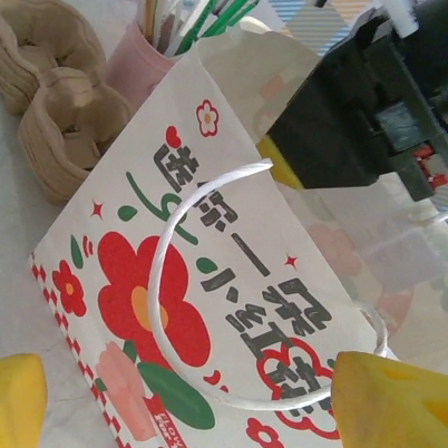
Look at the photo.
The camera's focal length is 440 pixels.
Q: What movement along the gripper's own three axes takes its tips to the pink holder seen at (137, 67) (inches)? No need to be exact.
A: left: 2, up: 0, forward: 17
